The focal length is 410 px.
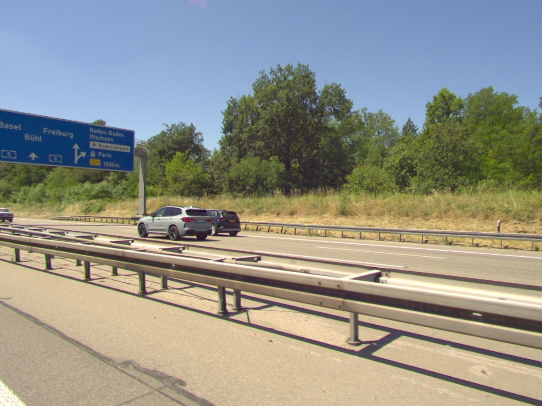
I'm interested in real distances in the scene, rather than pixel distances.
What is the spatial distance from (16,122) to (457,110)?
4974cm

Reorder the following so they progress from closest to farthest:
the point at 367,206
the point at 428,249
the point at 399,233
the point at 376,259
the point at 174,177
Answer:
the point at 376,259 → the point at 428,249 → the point at 399,233 → the point at 367,206 → the point at 174,177

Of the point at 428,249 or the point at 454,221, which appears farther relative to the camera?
the point at 454,221

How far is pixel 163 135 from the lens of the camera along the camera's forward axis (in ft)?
262

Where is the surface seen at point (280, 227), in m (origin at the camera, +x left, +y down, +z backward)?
(-0.71, 1.71, -29.24)

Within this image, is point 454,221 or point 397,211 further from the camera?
point 397,211

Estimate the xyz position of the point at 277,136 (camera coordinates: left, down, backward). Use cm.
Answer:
(-72, -649, -4074)

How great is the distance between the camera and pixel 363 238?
2498 centimetres

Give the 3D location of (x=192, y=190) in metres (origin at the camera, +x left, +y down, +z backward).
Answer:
(11.39, -1.80, -59.91)

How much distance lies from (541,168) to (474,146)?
5.66 metres

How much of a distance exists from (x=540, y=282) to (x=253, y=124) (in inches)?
1691

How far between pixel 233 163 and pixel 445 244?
2520 centimetres

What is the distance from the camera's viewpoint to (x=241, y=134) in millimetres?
44381

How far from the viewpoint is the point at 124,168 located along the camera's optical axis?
44435 mm

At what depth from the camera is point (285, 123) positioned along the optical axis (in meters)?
45.3

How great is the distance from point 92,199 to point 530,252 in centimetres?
6174

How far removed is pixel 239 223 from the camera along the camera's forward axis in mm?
17947

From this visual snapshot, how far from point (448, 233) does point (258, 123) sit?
32.2 m

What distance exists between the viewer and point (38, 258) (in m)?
11.7

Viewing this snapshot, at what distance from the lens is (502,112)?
49.0 metres

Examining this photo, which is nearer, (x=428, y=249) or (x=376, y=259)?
(x=376, y=259)

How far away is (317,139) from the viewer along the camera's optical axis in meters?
56.3

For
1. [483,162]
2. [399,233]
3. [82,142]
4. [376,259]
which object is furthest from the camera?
[82,142]
